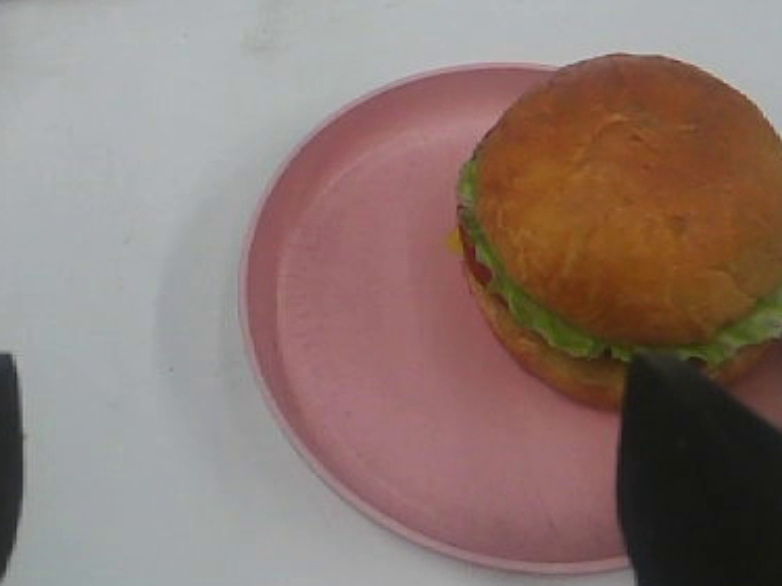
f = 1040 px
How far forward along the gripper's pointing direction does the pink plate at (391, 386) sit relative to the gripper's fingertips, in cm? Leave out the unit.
23

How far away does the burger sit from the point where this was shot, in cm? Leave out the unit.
31

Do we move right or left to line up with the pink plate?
right

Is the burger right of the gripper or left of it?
right

